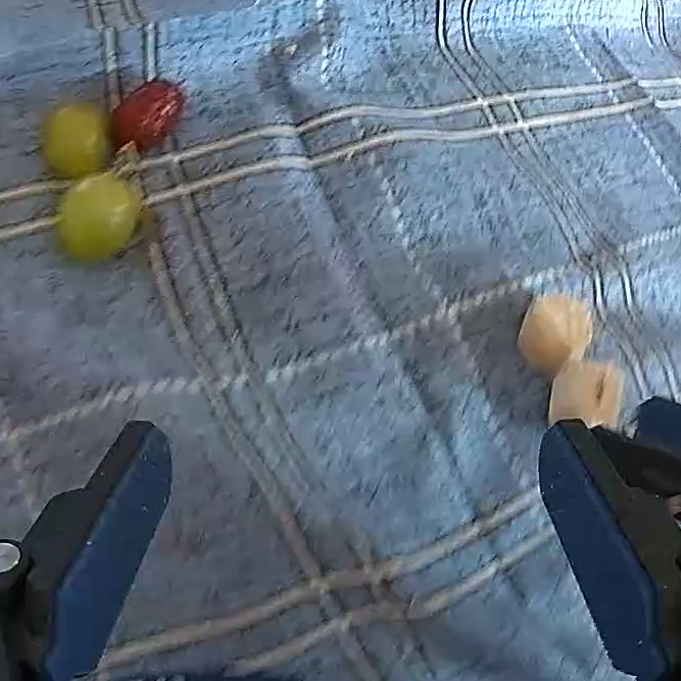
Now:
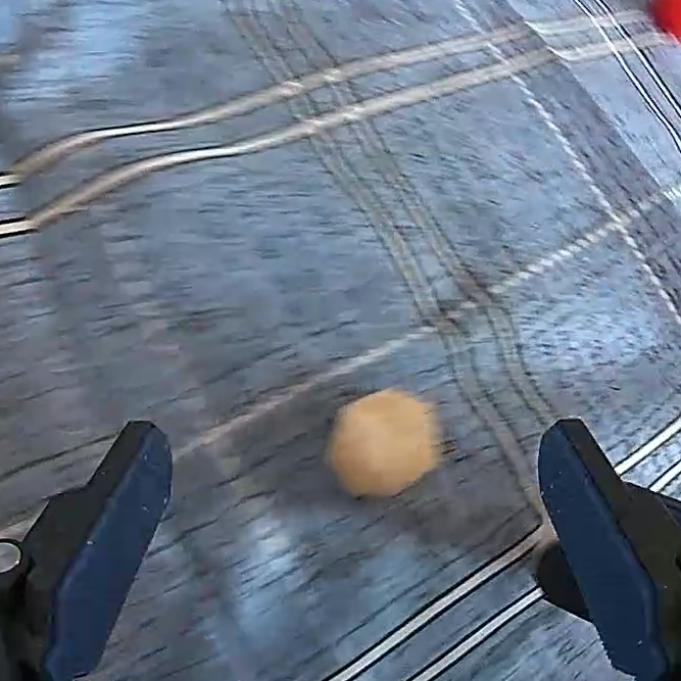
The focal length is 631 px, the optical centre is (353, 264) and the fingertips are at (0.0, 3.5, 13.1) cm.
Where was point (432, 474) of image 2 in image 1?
[581, 363]
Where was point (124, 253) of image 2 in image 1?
[382, 189]
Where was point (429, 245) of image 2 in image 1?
[576, 215]
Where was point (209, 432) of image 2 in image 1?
[440, 311]
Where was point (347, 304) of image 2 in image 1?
[529, 242]
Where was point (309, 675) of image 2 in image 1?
[499, 496]
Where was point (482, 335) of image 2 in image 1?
[612, 277]
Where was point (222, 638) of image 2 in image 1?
[442, 460]
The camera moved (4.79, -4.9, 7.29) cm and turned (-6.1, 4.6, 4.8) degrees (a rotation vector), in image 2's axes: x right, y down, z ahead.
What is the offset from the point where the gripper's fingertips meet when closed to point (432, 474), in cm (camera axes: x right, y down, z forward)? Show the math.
In image 1: (581, 363)
Lens distortion: large, but it mostly cancels out here
With the camera's turn undone = (581, 363) rotated by (6.1, -4.6, -4.8) degrees = (528, 277)
Shift in y = 277 − 474 = -197 px
Pixels from centre = 277 − 264 = 13 px
Depth = (focal length × move down − pixels from centre × move ahead) / shift = (631 × (-4.9) − 13 × 7.29) / (-197) = (-3091.9 − 94.77) / (-197) = -3186.67 / (-197) = 16.2 cm
Right of the camera ≈ 2.1 cm
Down from the camera ≈ 5.6 cm
Offset = (right, down, depth) − fingertips = (2.1, 5.6, 16.2) − (0.0, 3.5, 13.1) = (2.1, 2.1, 3.1) cm
Would closing now pinch that exact spot? no
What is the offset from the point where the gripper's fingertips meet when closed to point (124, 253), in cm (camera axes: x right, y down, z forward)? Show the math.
In image 1: (382, 189)
Lens distortion: small
With the camera's turn undone = (382, 189) rotated by (6.1, -4.6, -4.8) degrees = (322, 120)
Shift in x = 322 − 124 = 198 px
Pixels from centre = 322 − 353 = -31 px
Depth = (focal length × move right − pixels from centre × move ahead) / shift = (631 × 4.79 − (-31) × 7.29) / 198 = (3022.49 − (-225.99)) / 198 = 3248.48 / 198 = 16.4 cm
Right of the camera ≈ -6.3 cm
Down from the camera ≈ -0.3 cm
Offset = (right, down, depth) − fingertips = (-6.3, -0.3, 16.4) − (0.0, 3.5, 13.1) = (-6.3, -3.8, 3.3) cm
Would closing now pinch that exact spot? no
